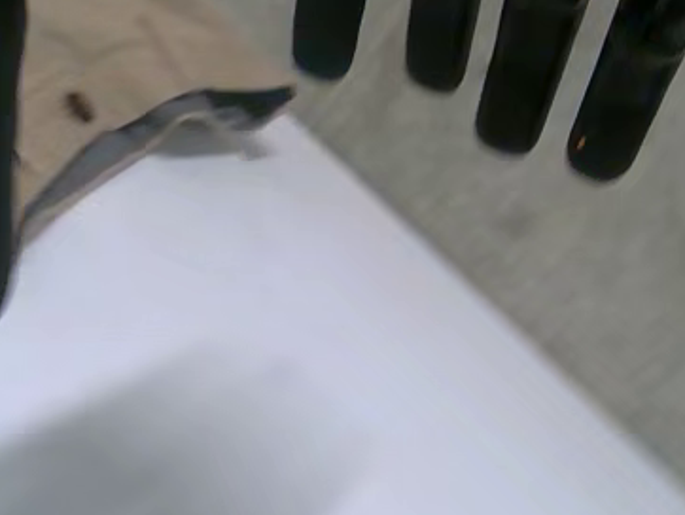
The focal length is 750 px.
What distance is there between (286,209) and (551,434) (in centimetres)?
25.4

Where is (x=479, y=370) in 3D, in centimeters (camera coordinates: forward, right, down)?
(54.6, 10.0, 8.2)

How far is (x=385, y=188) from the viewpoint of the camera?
0.708 metres

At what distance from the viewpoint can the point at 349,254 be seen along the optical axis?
1.832 feet

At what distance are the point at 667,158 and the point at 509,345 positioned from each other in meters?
0.198

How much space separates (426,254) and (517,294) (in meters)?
0.090

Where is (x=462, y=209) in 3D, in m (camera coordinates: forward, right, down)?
(0.683, 0.109, -0.043)

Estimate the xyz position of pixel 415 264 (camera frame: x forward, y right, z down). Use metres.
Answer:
(0.636, 0.061, 0.006)

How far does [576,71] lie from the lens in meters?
0.626

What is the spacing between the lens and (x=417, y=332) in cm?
52.7

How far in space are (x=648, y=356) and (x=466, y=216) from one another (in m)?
0.197

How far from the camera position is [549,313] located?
2.189 feet

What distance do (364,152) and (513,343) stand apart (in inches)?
8.87

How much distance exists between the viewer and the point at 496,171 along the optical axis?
26.24 inches

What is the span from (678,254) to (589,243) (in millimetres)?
70

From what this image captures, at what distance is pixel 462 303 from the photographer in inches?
25.00

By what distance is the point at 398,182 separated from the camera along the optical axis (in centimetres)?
70.2

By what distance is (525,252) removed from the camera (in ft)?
2.189
